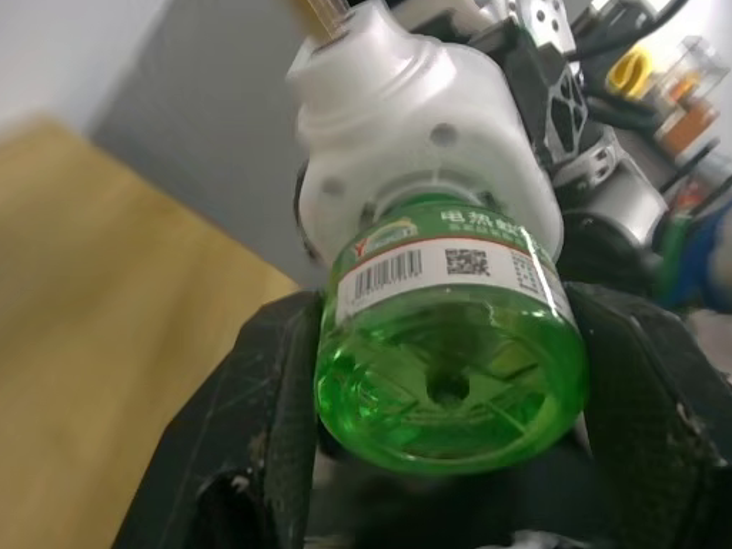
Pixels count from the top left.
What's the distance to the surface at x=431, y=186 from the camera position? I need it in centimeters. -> It's roughly 11.1 centimeters from the lens.
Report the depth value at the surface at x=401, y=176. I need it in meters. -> It's 0.111 meters away.
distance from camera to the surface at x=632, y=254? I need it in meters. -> Around 0.258 meters.
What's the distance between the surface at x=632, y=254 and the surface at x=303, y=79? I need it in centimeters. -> Estimated: 20.6 centimeters.
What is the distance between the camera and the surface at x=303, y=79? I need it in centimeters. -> The depth is 10.8 centimeters.
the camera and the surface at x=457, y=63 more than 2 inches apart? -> Yes
